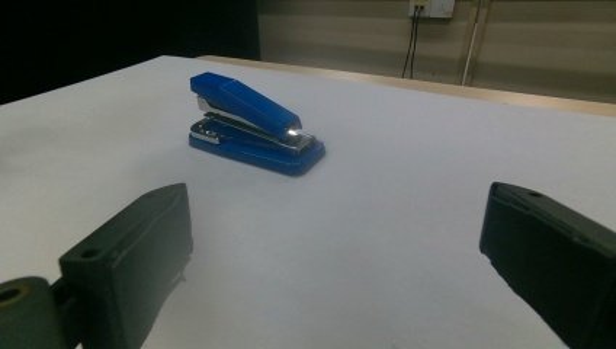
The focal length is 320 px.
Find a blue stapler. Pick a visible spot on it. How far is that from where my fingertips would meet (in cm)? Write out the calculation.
Where the fingertips would meet: at (332, 192), depth ~ 11.2 cm
Blue stapler: at (249, 131), depth ~ 27.8 cm
Ahead = object depth - fingertip depth = 27.8 - 11.2 = 16.6 cm
Right of the fingertips ~ -6.0 cm
Down from the fingertips ~ -4.4 cm
Straight-line distance = sqrt(ahead**2 + right**2 + down**2) = sqrt(16.6**2 + (-6.0)**2 + (-4.4)**2) = 18.2 cm
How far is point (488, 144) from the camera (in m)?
0.278
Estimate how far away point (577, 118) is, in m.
0.307
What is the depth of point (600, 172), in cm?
23.4
